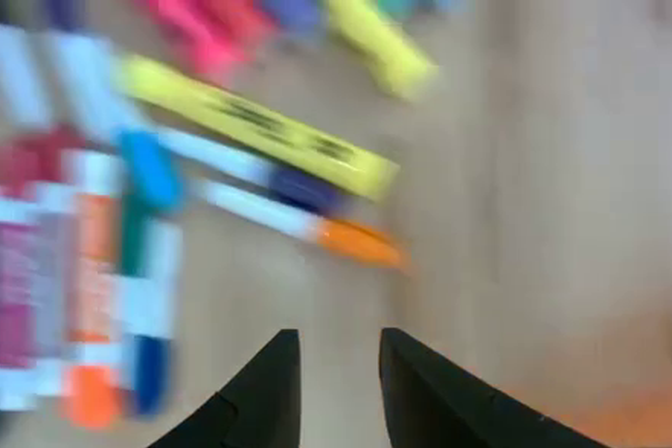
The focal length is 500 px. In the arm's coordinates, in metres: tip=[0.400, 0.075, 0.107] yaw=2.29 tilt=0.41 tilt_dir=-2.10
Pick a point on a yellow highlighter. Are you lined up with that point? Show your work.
Yellow highlighter: at (354, 168)
Spot straight below the gripper: (362, 324)
Gap right in the image ≈ -0.004 m
Gap up in the image ≈ 0.066 m
Image right, in the arm's axes = (cos(yaw), sin(yaw)) = (cos(2.29), sin(2.29)) = (-0.659, 0.752)
Image up, in the arm's axes = (-sin(yaw), cos(yaw)) = (-0.752, -0.659)
Move = gap right × image right + gap up × image up = -0.004 × (-0.659, 0.752) + 0.066 × (-0.752, -0.659) = (-0.047, -0.047) m
Target = tip + move = (0.400, 0.075) + (-0.047, -0.047) = (0.353, 0.028) m
Length of the move = √((-0.047)² + (-0.047)²) = 0.066 m
Lined up (within 0.02 m)? 0.066 ≥ 0.02, so no
